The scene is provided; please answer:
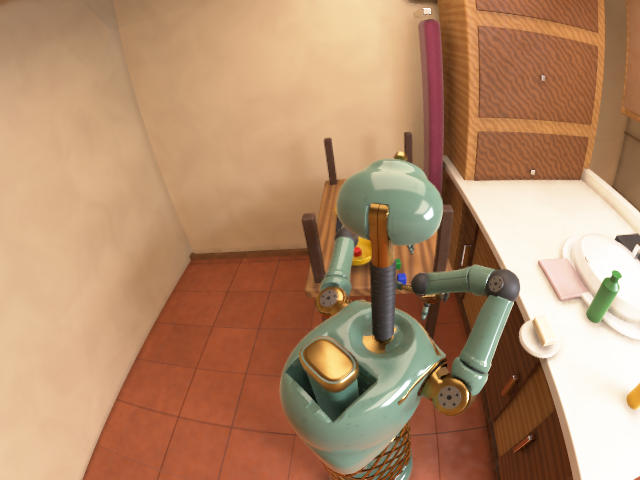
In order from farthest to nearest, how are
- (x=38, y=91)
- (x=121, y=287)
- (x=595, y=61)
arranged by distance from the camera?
(x=121, y=287)
(x=38, y=91)
(x=595, y=61)

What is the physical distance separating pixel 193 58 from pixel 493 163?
210.6 cm

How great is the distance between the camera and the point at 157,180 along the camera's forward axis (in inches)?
95.63

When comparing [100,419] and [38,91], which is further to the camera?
[100,419]

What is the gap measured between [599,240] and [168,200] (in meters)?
3.067

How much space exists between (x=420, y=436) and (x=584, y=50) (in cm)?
230.5

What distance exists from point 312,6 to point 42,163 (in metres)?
1.913

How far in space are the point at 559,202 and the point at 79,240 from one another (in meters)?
2.867

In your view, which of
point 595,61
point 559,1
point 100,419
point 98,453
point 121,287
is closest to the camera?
point 559,1

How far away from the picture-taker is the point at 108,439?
1.401 m

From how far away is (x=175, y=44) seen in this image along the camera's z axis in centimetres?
176.0

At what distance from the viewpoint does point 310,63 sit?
1.822 metres

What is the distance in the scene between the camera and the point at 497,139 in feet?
4.793

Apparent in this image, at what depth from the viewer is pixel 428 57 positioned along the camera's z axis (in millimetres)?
1453

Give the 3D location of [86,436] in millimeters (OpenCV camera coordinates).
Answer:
(-1507, 1268, 1305)

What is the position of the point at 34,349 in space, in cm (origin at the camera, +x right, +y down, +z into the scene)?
(-157.7, 60.5, 111.4)

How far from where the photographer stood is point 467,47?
3.979ft

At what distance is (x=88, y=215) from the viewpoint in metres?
1.649

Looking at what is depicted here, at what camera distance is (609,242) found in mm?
863

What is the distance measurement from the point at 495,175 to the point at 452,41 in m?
0.822

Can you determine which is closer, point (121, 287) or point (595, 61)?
point (595, 61)

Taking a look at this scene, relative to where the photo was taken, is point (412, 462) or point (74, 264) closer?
point (412, 462)

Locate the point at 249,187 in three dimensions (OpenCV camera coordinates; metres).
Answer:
(-0.569, -0.424, 2.431)
